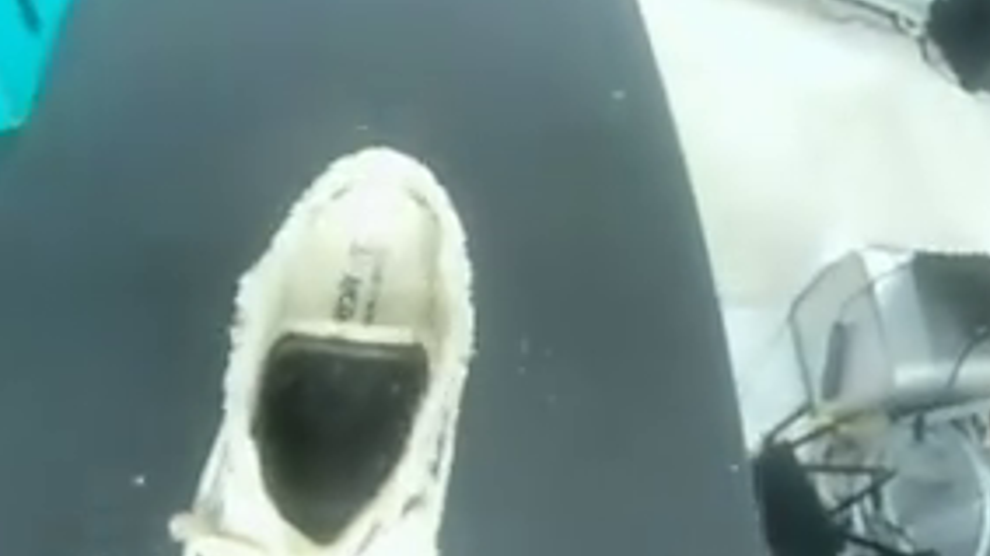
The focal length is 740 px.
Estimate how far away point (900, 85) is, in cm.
151.7
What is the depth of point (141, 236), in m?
0.35
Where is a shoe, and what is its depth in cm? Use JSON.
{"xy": [323, 452], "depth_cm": 24.3}
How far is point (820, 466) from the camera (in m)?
0.94
